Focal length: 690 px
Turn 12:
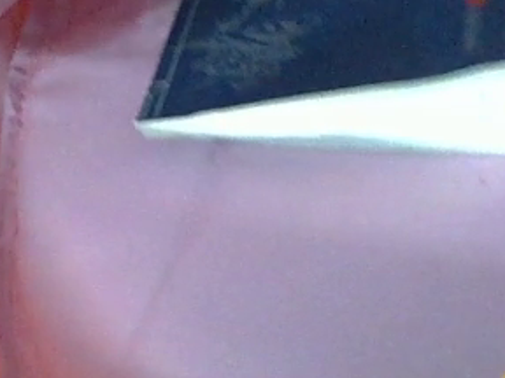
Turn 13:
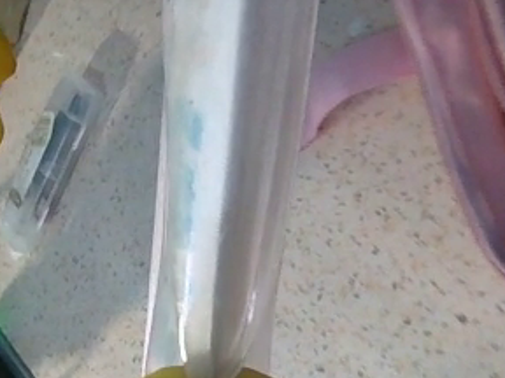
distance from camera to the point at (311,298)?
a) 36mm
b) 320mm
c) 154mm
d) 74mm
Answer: b
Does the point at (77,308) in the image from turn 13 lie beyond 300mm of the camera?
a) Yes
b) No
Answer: a
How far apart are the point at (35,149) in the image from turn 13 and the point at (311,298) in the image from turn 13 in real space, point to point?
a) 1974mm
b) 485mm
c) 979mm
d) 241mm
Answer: d
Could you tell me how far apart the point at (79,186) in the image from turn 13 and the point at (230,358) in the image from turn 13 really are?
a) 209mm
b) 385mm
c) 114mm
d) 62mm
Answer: b
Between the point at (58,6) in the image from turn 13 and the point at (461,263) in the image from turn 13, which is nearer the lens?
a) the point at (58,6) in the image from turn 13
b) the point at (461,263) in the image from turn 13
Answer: b
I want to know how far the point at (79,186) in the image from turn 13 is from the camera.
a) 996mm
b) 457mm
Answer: b
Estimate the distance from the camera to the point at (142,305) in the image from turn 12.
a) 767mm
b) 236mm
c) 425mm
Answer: b
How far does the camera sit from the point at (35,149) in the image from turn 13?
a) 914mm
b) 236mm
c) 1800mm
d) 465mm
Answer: d
